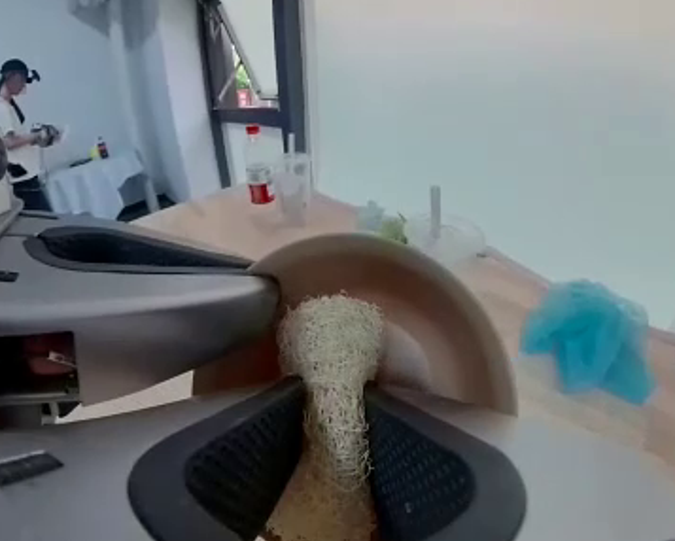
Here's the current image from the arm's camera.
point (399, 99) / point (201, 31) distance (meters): 1.514
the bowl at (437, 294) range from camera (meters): 0.089
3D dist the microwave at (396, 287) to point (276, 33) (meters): microwave not found
